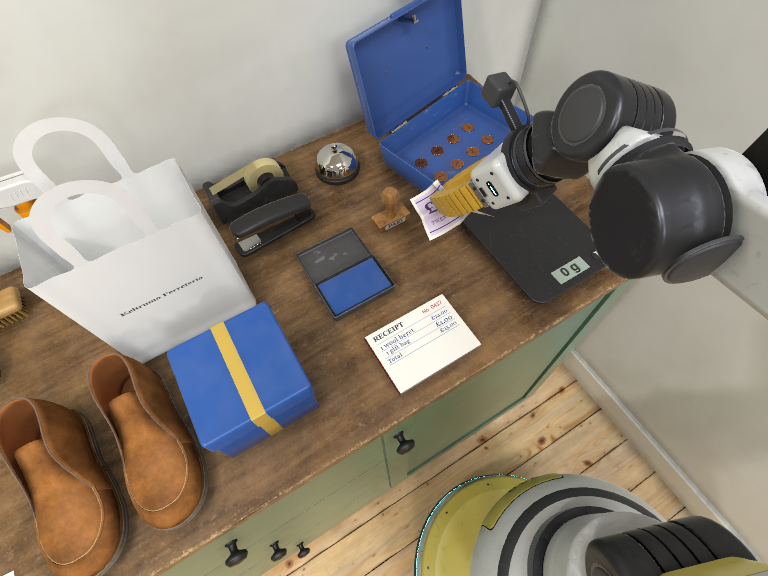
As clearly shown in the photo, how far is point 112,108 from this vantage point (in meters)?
0.670

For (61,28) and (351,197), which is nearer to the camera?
(61,28)

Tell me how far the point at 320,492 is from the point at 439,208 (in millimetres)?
522

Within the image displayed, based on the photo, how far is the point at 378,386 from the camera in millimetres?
638

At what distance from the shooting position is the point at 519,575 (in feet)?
1.966

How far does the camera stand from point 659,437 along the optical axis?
1316mm

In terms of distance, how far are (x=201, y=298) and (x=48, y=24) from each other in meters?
0.386

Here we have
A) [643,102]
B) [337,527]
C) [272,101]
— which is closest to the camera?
[643,102]

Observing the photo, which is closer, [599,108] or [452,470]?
[599,108]

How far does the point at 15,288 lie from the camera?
706 millimetres

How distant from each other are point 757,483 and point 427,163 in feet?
3.594

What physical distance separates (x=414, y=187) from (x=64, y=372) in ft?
2.081

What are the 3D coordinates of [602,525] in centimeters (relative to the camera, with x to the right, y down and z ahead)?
(24.7, 26.9, 50.7)

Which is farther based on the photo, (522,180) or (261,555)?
(261,555)

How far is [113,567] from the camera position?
53.8 centimetres

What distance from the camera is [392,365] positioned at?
2.115 feet

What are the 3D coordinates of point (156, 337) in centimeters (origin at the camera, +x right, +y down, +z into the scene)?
(-32.4, 7.0, 63.7)

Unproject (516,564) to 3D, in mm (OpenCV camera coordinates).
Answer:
(180, 376, 609)

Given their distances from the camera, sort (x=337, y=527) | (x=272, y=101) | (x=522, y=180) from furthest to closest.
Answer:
(x=337, y=527) → (x=272, y=101) → (x=522, y=180)

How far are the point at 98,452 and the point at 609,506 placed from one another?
708mm

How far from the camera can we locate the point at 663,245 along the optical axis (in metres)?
0.291

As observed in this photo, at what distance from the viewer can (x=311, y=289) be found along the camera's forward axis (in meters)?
0.722

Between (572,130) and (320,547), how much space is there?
1354 millimetres
